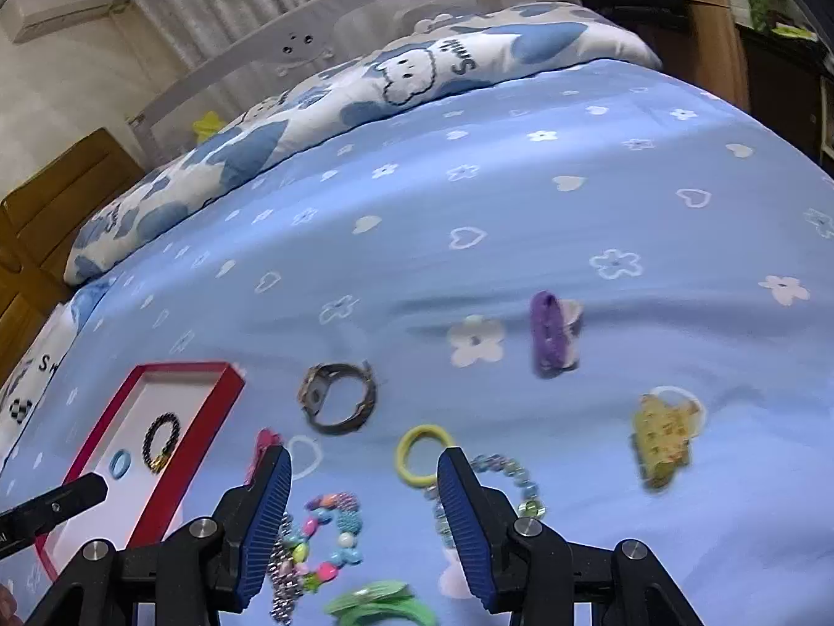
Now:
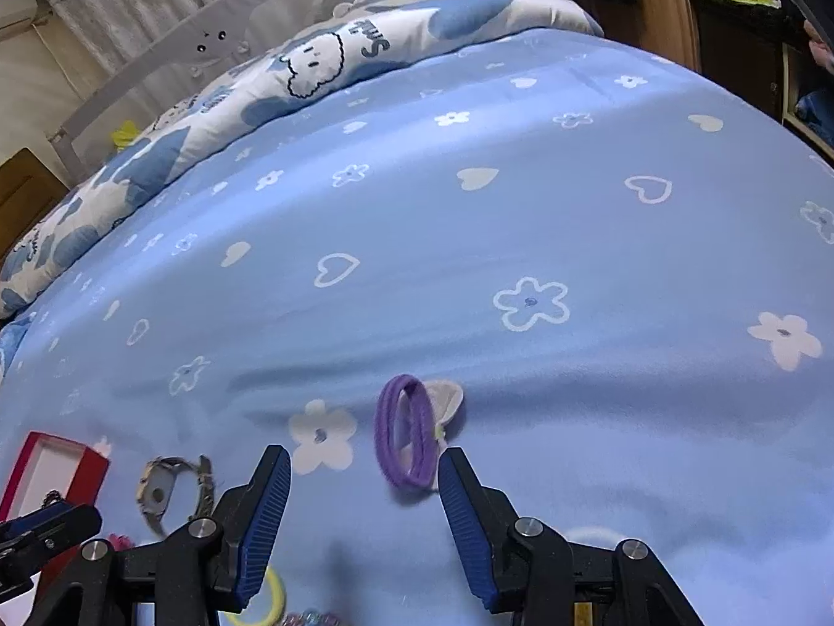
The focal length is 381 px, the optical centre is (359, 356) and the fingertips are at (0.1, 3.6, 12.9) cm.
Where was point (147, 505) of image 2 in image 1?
[307, 402]
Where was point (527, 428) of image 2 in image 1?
[622, 331]
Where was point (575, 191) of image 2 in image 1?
[642, 196]
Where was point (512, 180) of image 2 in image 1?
[595, 185]
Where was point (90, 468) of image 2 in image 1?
[227, 386]
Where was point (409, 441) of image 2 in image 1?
[549, 336]
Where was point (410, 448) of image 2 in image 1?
[550, 340]
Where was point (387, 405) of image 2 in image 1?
[533, 311]
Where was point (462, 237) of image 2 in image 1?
[563, 221]
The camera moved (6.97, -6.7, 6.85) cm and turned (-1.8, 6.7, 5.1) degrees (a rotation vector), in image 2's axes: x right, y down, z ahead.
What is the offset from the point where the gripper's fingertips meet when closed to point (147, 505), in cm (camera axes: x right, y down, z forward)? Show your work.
Same point in image 1: (307, 402)
Lens distortion: too large to triangulate
Depth ≈ 20.8 cm
Right of the camera ≈ -14.0 cm
Down from the camera ≈ 9.9 cm
From the fingertips = (right, down, depth) − fingertips = (-14.0, 9.9, 20.8) − (0.1, 3.6, 12.9) = (-14.1, 6.3, 7.9) cm
Would the fingertips close on that exact spot? no
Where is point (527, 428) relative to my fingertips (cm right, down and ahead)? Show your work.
Same point in image 1: (622, 331)
Lens distortion: too large to triangulate
Depth ≈ 15.0 cm
Right of the camera ≈ 7.2 cm
Down from the camera ≈ 3.1 cm
From the fingertips = (right, down, depth) − fingertips = (7.2, 3.1, 15.0) − (0.1, 3.6, 12.9) = (7.1, -0.5, 2.1) cm
Would the fingertips close on that exact spot? no
